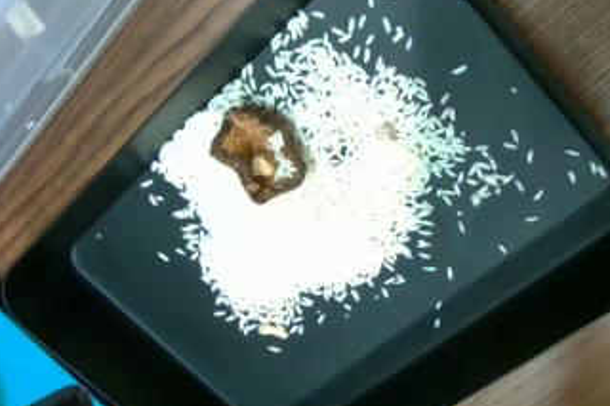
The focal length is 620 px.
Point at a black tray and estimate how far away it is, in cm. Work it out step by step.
Location: (551, 260)
Edge pixels: (186, 77), (455, 403)
Size in pixels = √((455 - 186)² + (403 - 77)²) = 423 px
True size ≈ 19.7 cm
Depth = focal length × true size / size in pixels = 620 × 19.7 / 423 = 28.9 cm
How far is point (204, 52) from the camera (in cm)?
28.0
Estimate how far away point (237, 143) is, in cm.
26.9
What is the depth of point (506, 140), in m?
0.273
